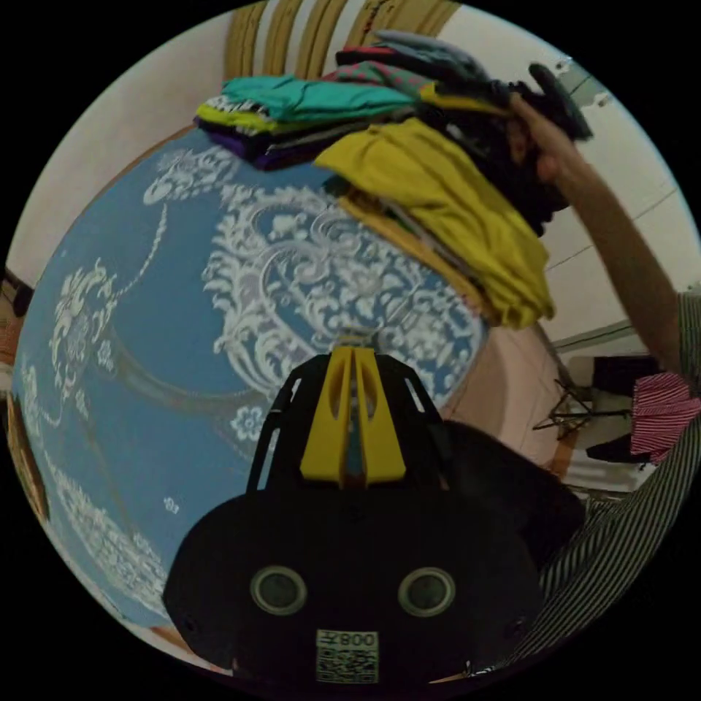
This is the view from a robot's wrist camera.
Question: Which one is less deep in the scene, the spot at pixel (501, 415) or the spot at pixel (341, 321)?
Answer: the spot at pixel (341, 321)

Question: 14 cm — is the spot at pixel (264, 398) closer than that to the camera? Write 1 for yes and 0 for no.
Answer: 0

Question: For this image, determine the depth of the spot at pixel (489, 296). Round it.
Answer: 36 cm

Question: What distance separates the spot at pixel (476, 238) from the camera? Round it.
Answer: 30 cm

Question: depth of the spot at pixel (372, 305)
Round it.
Answer: 36 cm

Question: Depth of the spot at pixel (214, 269) from the viewer? Round it.
Answer: 31 cm

